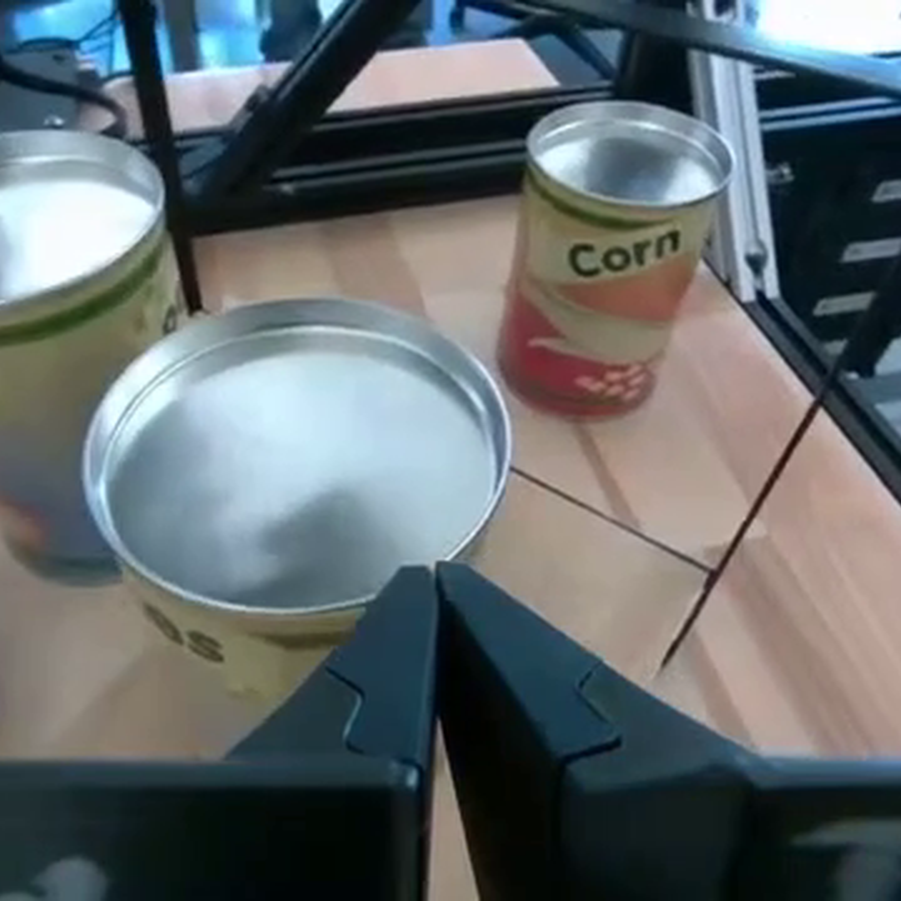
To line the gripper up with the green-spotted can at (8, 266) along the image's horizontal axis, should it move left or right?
Left
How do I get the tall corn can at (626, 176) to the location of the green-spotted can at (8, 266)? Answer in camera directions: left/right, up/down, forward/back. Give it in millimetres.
Left by 146 mm; down by 47 mm; back by 86 mm
